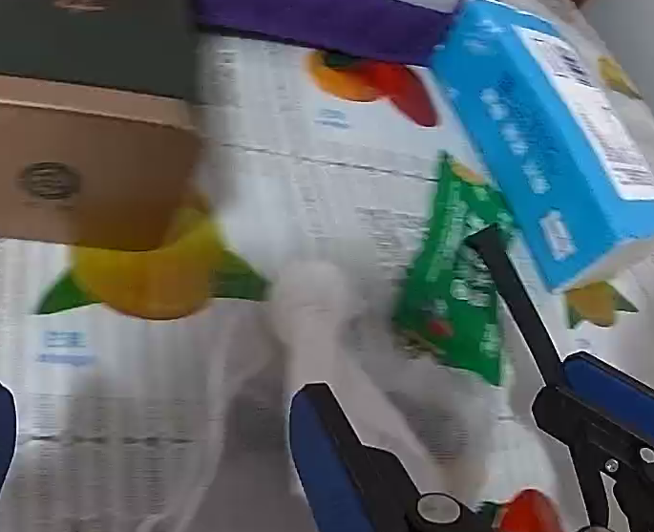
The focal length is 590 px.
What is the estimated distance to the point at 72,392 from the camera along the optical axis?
15.6 centimetres

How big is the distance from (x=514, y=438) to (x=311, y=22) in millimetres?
215

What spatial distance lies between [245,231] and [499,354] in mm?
122

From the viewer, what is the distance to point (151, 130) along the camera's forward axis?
14.5cm

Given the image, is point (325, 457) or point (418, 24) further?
point (418, 24)

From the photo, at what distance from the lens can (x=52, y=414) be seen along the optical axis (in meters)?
0.150

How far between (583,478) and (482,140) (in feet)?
0.618

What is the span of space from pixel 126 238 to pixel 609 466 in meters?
0.182

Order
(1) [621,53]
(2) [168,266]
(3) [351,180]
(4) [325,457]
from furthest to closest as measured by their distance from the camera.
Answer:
1. (1) [621,53]
2. (3) [351,180]
3. (2) [168,266]
4. (4) [325,457]

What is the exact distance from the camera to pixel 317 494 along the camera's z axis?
0.100m

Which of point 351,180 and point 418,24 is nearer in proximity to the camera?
point 351,180

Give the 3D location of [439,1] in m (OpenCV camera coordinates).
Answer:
(0.083, -0.167, 0.354)

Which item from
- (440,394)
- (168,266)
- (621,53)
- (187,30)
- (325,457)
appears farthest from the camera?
(621,53)

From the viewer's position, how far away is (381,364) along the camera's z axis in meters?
0.217

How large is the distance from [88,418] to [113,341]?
0.026 metres

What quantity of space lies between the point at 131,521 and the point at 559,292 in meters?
0.238

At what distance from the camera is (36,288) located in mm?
166

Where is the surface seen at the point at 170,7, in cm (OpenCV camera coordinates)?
(-4.6, -8.2, 16.9)

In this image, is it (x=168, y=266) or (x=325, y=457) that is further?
(x=168, y=266)

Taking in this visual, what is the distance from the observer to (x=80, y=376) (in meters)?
0.160

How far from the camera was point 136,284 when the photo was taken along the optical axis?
184 millimetres

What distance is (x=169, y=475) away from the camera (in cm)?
15.9

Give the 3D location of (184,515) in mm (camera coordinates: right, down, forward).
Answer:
(-37, 73, 156)
